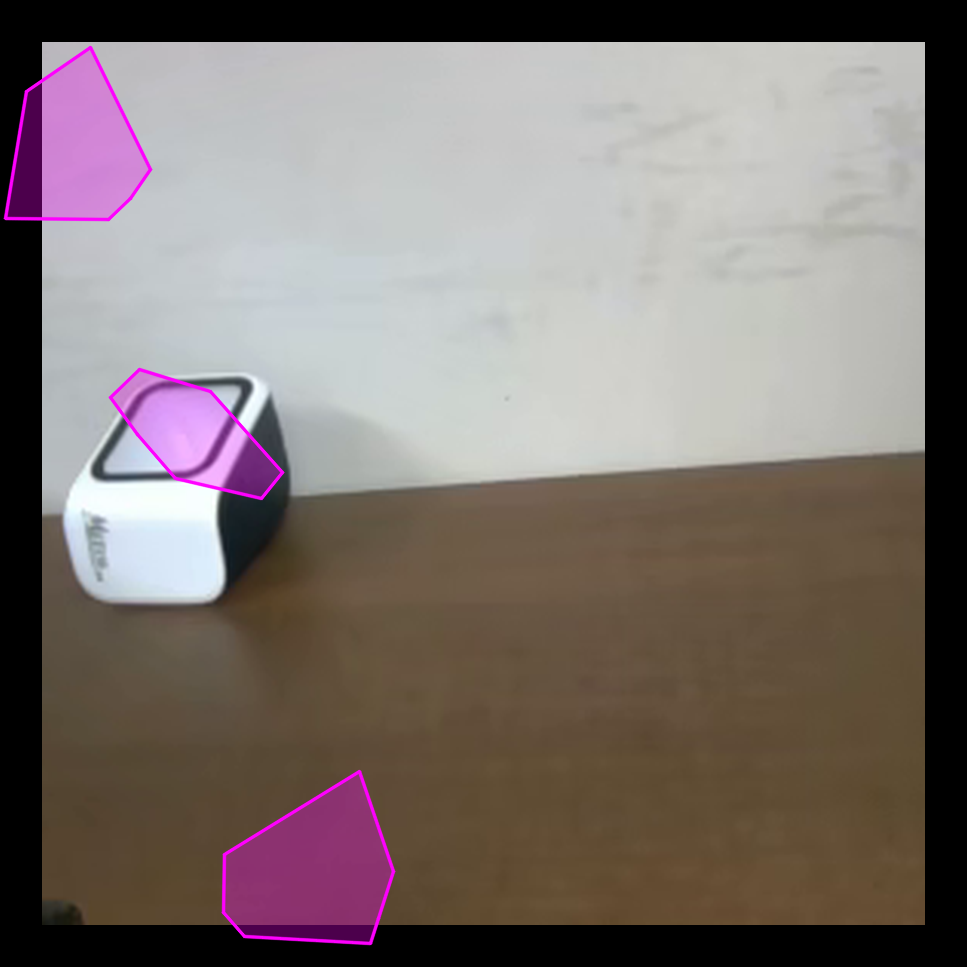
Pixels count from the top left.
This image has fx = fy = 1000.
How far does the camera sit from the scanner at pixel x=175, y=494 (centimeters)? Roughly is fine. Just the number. 51
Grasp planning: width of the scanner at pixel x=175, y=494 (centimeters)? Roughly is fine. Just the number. 12
